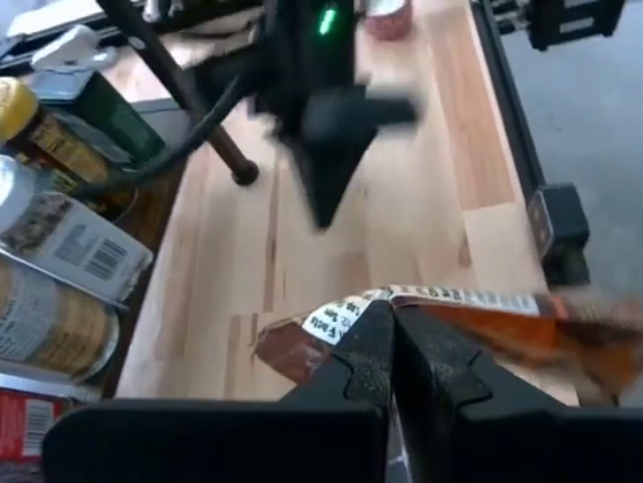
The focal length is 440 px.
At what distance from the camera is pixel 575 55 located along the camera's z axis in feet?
4.224

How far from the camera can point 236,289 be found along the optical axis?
417 mm

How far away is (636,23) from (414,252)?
1437 mm

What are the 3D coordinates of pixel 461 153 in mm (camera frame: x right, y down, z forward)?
(135, -84, 411)

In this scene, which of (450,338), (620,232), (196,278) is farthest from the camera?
(620,232)

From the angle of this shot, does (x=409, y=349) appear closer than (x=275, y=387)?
Yes

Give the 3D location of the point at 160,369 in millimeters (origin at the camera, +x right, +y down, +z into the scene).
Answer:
(-147, 117, 402)

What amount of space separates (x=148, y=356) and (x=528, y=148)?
40.4cm

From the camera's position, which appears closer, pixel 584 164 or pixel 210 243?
pixel 210 243

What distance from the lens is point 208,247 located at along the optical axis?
0.451 metres

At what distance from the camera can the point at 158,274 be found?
17.84 inches

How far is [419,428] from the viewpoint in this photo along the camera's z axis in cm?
7.8

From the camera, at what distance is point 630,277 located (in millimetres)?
974

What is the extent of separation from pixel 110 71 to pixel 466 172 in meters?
0.544

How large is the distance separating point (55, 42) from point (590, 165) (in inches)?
47.47

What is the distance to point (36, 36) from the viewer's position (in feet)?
2.373

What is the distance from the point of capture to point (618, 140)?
44.39 inches

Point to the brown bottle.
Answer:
(430, 307)
